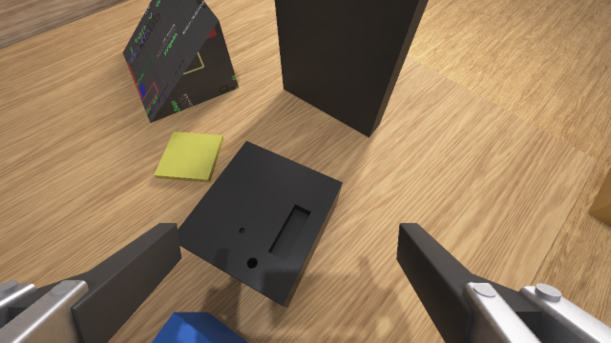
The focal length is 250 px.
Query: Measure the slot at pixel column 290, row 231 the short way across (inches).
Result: roughly 0.6 inches
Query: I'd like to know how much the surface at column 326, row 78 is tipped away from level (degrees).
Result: roughly 90°
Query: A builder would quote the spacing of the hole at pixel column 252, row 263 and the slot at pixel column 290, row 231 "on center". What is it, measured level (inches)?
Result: roughly 1.4 inches
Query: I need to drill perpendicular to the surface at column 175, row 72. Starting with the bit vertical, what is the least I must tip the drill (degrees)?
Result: roughly 37°
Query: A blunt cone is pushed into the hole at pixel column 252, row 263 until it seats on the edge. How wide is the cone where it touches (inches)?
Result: roughly 0.3 inches
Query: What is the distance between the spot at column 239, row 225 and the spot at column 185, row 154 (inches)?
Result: roughly 5.2 inches
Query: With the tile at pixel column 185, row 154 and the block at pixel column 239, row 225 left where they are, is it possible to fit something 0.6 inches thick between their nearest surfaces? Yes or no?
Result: yes
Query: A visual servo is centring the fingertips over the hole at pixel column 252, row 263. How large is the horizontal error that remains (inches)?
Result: roughly 1.2 inches
